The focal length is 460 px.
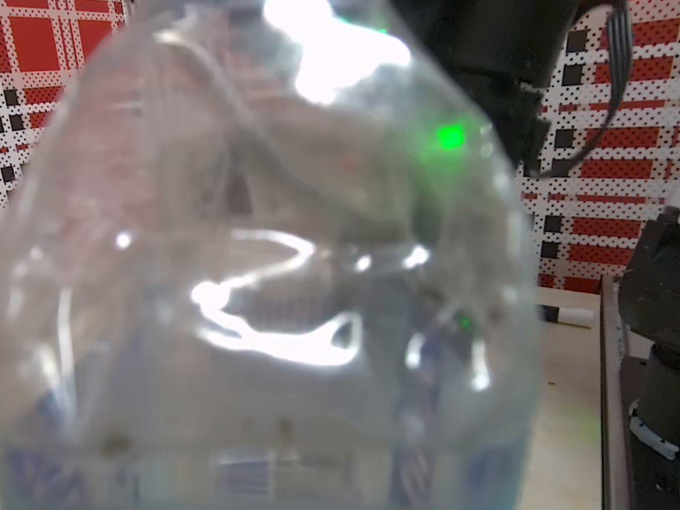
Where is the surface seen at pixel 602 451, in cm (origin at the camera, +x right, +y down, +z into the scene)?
(19.3, 14.0, 38.3)

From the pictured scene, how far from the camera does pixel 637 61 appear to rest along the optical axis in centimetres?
58.8

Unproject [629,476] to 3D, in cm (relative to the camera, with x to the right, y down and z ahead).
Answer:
(19.3, 14.3, 35.0)

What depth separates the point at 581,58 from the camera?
0.605 m

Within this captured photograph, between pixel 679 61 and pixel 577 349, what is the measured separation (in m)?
0.317

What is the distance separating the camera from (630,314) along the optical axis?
13.37 inches

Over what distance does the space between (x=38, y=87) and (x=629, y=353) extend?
831 mm

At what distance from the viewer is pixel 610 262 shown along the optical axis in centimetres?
65.8

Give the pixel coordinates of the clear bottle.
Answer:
(256,366)

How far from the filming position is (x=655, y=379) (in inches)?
14.11

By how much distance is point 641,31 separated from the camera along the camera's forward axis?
578 mm

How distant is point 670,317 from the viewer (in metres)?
0.315

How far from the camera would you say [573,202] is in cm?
65.3
